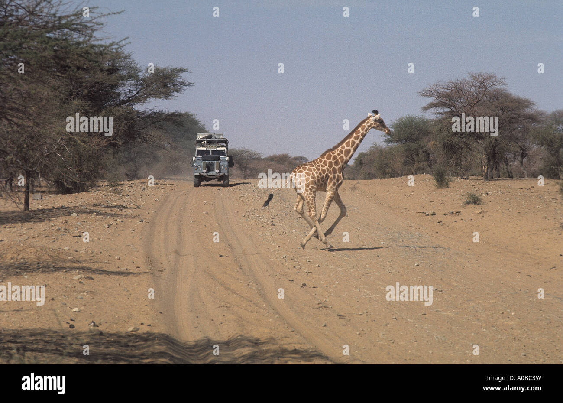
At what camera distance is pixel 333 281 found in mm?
9602

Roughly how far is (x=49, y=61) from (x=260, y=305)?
5184mm

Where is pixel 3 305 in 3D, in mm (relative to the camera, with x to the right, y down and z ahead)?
(-4410, 1653, 7445)

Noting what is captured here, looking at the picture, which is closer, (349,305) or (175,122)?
(349,305)

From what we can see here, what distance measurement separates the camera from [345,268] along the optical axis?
415 inches

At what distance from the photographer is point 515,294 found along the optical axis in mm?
9070

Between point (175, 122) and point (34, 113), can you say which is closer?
point (34, 113)

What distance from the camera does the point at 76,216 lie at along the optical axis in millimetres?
15141

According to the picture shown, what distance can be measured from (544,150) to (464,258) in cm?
2043

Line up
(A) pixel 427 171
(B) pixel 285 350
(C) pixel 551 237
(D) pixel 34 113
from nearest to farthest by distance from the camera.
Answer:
(B) pixel 285 350 < (D) pixel 34 113 < (C) pixel 551 237 < (A) pixel 427 171

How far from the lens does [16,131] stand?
7.62m

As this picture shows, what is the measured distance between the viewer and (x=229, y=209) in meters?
17.8

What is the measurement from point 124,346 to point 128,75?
1168 inches

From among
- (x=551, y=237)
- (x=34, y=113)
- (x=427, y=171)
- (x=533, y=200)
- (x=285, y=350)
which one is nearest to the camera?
(x=285, y=350)

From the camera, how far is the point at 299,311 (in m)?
7.98

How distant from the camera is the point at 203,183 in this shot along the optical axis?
29.4m

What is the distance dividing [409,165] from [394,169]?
3.93 ft

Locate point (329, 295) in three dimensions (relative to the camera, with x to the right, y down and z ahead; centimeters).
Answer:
(90, 176, 878)

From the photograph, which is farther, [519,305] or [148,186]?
[148,186]

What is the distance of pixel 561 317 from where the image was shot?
7.89m

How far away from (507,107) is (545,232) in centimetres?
1429

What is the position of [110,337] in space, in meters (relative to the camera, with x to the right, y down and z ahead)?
(-2.39, 1.90, 6.55)
